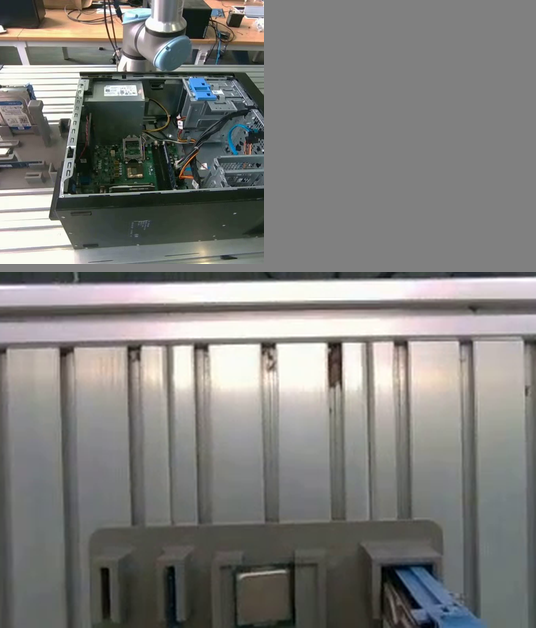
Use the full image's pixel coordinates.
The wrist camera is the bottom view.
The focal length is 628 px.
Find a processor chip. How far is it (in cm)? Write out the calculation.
Position in the image: (263, 602)
Opposite edges: (235, 598), (290, 598)
Apparent span = 290 − 235 = 55 px
True span ≈ 3.2 cm
Distance from the camera = focal length × true span / apparent span = 628 × 3.2 / 55 = 36.5 cm
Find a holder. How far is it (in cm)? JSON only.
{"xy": [142, 545], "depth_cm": 36.6}
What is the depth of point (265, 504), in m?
0.378
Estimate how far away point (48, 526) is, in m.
0.371
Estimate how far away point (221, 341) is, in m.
0.378
